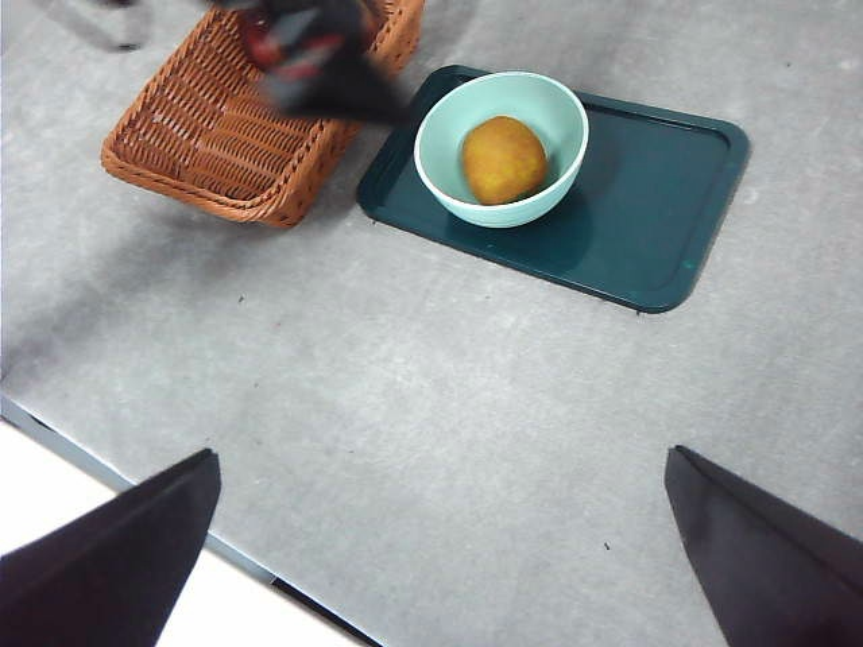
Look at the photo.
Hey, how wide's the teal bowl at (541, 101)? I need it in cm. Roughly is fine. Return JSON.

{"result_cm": 12}

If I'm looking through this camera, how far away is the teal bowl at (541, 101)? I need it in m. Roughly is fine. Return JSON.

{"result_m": 0.44}

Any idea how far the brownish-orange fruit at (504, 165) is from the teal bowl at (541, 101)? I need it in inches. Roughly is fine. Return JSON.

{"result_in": 2}

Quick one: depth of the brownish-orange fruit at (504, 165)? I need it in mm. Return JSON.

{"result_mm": 426}

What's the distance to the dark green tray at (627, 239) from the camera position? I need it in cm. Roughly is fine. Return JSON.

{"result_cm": 43}

